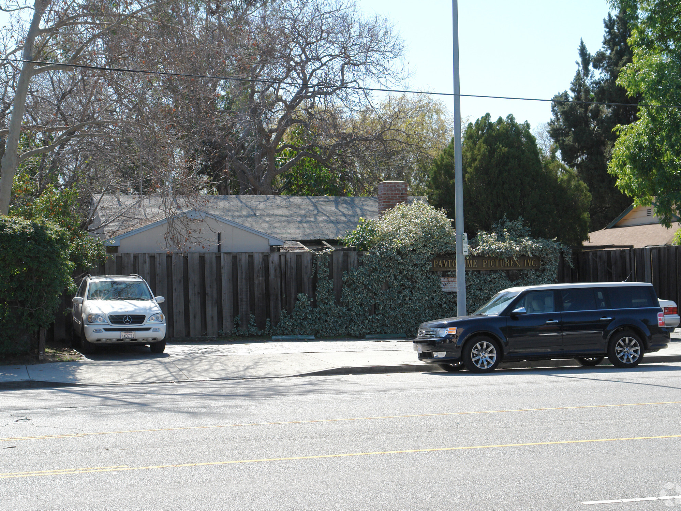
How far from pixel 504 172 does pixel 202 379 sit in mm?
12742

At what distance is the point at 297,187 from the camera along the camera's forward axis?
3746cm

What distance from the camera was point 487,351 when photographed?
40.4ft

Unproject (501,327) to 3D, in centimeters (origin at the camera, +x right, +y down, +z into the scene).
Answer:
(307, 136, 1229)

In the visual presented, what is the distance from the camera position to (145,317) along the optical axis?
14.1 meters

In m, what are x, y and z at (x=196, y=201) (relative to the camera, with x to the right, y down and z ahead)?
(-3.90, -1.46, 17.49)

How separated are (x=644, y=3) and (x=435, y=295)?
38.2 feet

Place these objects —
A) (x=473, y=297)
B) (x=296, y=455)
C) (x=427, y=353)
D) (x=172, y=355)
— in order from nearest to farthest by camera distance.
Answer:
(x=296, y=455)
(x=427, y=353)
(x=172, y=355)
(x=473, y=297)

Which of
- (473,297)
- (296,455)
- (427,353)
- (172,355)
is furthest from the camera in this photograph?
(473,297)

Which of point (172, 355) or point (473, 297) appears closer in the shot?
point (172, 355)

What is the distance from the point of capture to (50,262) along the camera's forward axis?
12.8 metres

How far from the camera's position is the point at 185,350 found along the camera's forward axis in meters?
15.6

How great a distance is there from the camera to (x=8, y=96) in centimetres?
2103

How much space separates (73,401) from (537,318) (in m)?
8.26

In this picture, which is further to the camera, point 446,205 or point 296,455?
point 446,205

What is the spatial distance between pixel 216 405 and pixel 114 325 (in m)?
5.90

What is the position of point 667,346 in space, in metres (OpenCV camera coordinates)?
(6.43, 1.78, 12.72)

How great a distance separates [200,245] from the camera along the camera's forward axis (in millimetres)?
18009

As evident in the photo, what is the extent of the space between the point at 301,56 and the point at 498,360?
23995 millimetres

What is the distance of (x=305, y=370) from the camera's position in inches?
499

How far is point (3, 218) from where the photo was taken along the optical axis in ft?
41.4

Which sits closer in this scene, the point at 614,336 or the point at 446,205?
the point at 614,336

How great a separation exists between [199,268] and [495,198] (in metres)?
9.56
